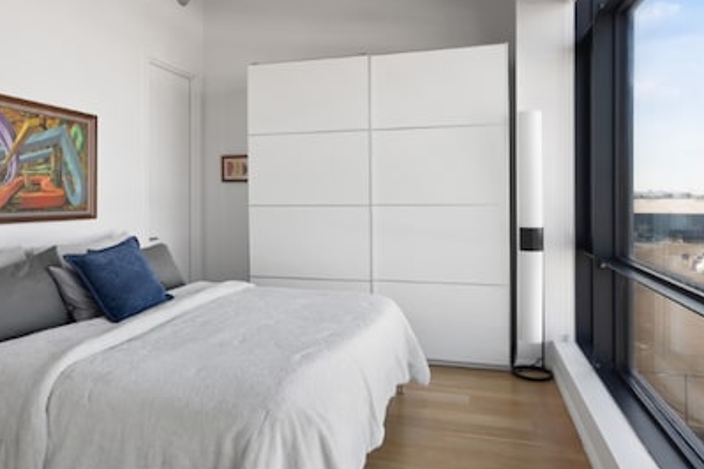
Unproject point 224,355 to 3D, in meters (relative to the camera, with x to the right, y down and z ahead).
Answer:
(-0.45, 0.42, 2.00)

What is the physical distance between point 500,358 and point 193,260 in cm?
256

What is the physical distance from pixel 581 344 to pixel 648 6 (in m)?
2.10

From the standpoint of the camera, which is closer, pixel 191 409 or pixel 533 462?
pixel 191 409

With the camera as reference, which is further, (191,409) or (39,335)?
(39,335)

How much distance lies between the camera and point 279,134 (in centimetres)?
427

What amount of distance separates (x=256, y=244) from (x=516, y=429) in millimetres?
2262

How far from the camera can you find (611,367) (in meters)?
3.35

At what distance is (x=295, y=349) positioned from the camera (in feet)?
6.89

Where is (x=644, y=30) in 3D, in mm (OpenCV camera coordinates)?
(1334, -935, 2793)

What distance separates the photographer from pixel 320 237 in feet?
13.9

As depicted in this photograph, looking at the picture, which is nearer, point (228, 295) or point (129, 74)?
point (228, 295)

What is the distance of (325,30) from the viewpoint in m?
4.78

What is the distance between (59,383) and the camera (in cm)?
179

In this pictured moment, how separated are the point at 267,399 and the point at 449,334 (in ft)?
8.52

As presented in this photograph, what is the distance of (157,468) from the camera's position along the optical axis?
1.63 meters

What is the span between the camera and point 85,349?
1955 mm

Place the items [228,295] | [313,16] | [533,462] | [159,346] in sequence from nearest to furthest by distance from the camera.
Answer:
[159,346]
[533,462]
[228,295]
[313,16]

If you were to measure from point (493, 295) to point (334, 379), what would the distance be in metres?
2.30

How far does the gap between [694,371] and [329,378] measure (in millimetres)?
1374

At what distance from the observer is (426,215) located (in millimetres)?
4069

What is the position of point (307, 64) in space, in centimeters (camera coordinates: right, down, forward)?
(-33, -124, 420)

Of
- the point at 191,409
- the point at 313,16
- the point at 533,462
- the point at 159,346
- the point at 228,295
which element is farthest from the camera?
the point at 313,16
